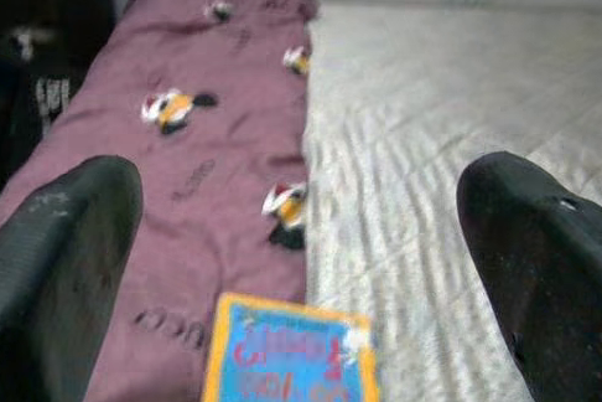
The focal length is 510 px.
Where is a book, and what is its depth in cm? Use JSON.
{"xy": [291, 384], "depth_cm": 44.8}
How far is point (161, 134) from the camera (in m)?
0.812
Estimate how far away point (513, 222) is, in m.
0.080
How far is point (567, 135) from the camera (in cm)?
84.5
